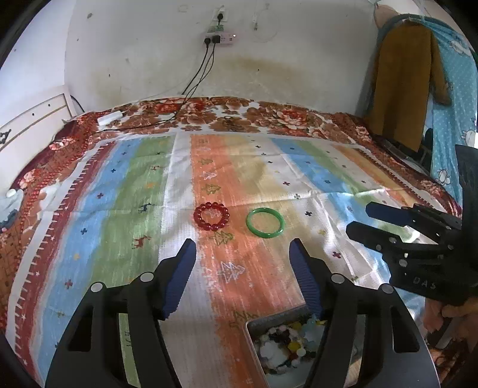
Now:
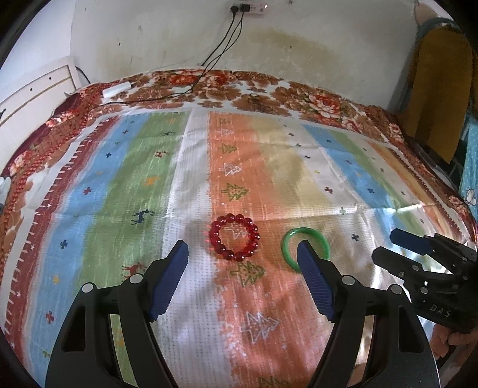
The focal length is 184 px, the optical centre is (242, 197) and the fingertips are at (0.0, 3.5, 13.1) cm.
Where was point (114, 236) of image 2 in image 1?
[125, 221]
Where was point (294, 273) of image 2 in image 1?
[256, 237]
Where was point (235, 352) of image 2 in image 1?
[213, 288]
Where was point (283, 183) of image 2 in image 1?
[247, 181]
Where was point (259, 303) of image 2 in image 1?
[230, 256]
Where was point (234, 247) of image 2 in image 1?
[211, 222]
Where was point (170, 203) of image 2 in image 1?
[165, 198]
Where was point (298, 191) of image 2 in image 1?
[259, 185]
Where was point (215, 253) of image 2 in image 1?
[198, 226]
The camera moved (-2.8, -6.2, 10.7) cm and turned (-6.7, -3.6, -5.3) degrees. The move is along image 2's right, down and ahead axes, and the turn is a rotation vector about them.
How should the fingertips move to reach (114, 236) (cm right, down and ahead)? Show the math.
Match in image 1: (125, 221)
Lens distortion: too large to triangulate
Depth by eye ≈ 20.3 cm
Right of the camera ≈ -17.5 cm
Down from the camera ≈ 5.4 cm
Offset = (right, down, depth) − fingertips = (-17.5, 5.4, 20.3) − (0.0, 3.5, 13.1) = (-17.5, 1.9, 7.2) cm
Would closing now pinch that exact spot? no
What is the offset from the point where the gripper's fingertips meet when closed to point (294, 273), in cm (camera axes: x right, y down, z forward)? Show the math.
Match in image 1: (256, 237)
Lens distortion: too large to triangulate
Depth by eye ≈ 21.7 cm
Right of the camera ≈ 6.8 cm
Down from the camera ≈ 9.9 cm
Offset = (right, down, depth) − fingertips = (6.8, 9.9, 21.7) − (0.0, 3.5, 13.1) = (6.8, 6.4, 8.6) cm
Would closing now pinch that exact spot? no
